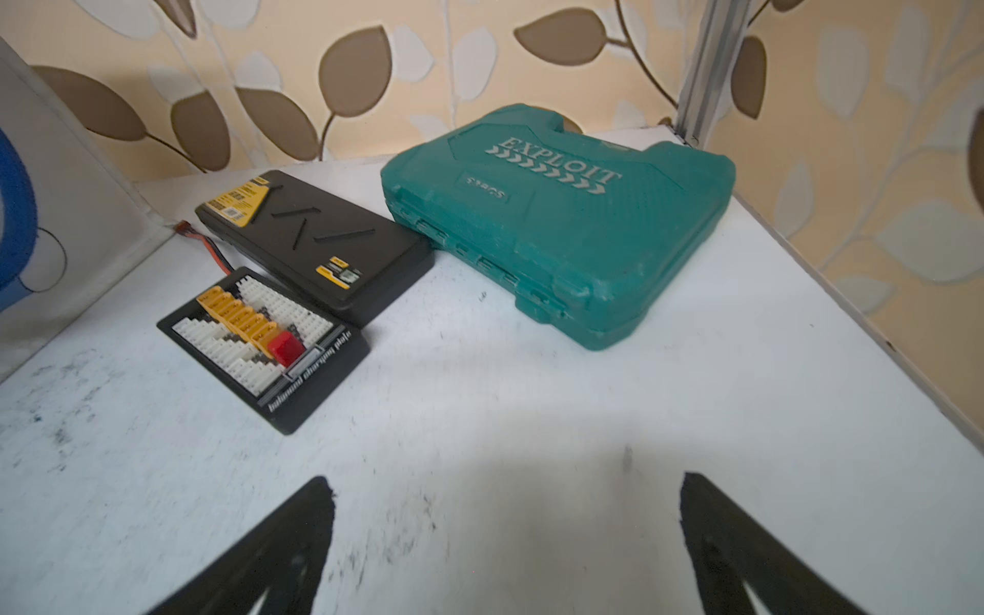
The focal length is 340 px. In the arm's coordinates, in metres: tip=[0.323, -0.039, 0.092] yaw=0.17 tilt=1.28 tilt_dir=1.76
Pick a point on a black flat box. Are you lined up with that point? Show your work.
Black flat box: pixel (319, 241)
Where the gripper would land if lowered vertically: (515, 568)
Offset right in the picture ≈ -0.153 m
Offset up in the picture ≈ 0.200 m
Picture right, in the arm's axes = (cos(yaw), sin(yaw)) = (cos(0.17), sin(0.17)) = (0.986, 0.169)
Picture up, in the arm's axes = (-sin(yaw), cos(yaw)) = (-0.169, 0.986)
Move = offset right × picture right + offset up × picture up = -0.153 × (0.986, 0.169) + 0.200 × (-0.169, 0.986) = (-0.185, 0.171) m
Target = tip + move = (0.323, -0.039) + (-0.185, 0.171) = (0.138, 0.132) m
Distance to move = √((-0.185)² + 0.171²) = 0.252 m
Lined up (within 0.02 m)? 0.252 ≥ 0.02, so no
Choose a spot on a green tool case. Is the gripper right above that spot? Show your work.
Green tool case: pixel (558, 212)
Where the gripper would land if lowered vertically: (515, 568)
Offset right in the picture ≈ 0.036 m
Offset up in the picture ≈ 0.171 m
Picture right, in the arm's axes = (cos(yaw), sin(yaw)) = (cos(0.17), sin(0.17)) = (0.986, 0.169)
Picture up, in the arm's axes = (-sin(yaw), cos(yaw)) = (-0.169, 0.986)
Move = offset right × picture right + offset up × picture up = 0.036 × (0.986, 0.169) + 0.171 × (-0.169, 0.986) = (0.007, 0.175) m
Target = tip + move = (0.323, -0.039) + (0.007, 0.175) = (0.330, 0.136) m
Distance to move = √(0.007² + 0.175²) = 0.175 m
Lined up (within 0.02 m)? 0.175 ≥ 0.02, so no
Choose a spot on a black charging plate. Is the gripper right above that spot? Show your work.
Black charging plate: pixel (261, 345)
Where the gripper would land if lowered vertically: (515, 568)
Offset right in the picture ≈ -0.152 m
Offset up in the picture ≈ 0.101 m
Picture right, in the arm's axes = (cos(yaw), sin(yaw)) = (cos(0.17), sin(0.17)) = (0.986, 0.169)
Picture up, in the arm's axes = (-sin(yaw), cos(yaw)) = (-0.169, 0.986)
Move = offset right × picture right + offset up × picture up = -0.152 × (0.986, 0.169) + 0.101 × (-0.169, 0.986) = (-0.167, 0.074) m
Target = tip + move = (0.323, -0.039) + (-0.167, 0.074) = (0.156, 0.035) m
Distance to move = √((-0.167)² + 0.074²) = 0.183 m
Lined up (within 0.02 m)? 0.183 ≥ 0.02, so no
